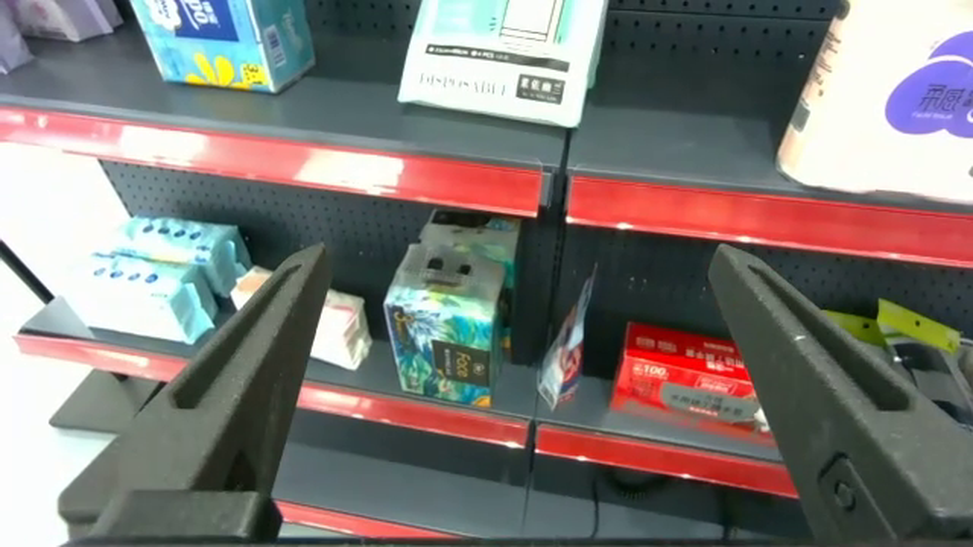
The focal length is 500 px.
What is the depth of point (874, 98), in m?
0.352
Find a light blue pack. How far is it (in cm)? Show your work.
Position in the image: (140, 297)
Edges: (135, 333), (147, 261)
Size in pixels = √((147 − 135)² + (333 − 261)²) = 73 px
Actual size ≈ 11.4 cm
Depth = focal length × actual size / size in pixels = 500 × 11.4 / 73 = 78.1 cm
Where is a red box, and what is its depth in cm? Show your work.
Position in the image: (684, 374)
Edges: (686, 412), (698, 335)
Size in pixels = √((698 − 686)² + (412 − 335)²) = 78 px
Actual size ≈ 10.6 cm
Depth = focal length × actual size / size in pixels = 500 × 10.6 / 78 = 67.9 cm
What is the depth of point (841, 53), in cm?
35.4
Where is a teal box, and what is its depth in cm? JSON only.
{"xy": [234, 44], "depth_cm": 49.0}
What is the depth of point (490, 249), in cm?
65.7
